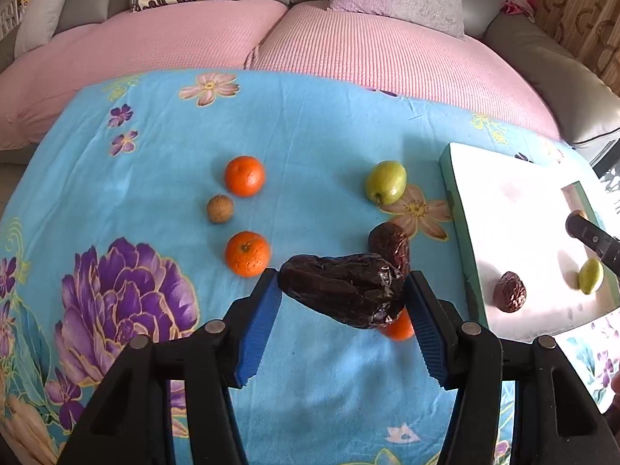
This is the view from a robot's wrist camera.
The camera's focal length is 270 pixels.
Can you see a green apple? (Y/N)
Y.

wondering how long the large dark wrinkled date at (342, 291) is
[centimeters] Just the number.
5.2

What is the distance between the camera and the small brown fruit at (220, 208) in centimeters? Just the number.
21.8

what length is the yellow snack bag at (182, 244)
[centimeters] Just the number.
Not found.

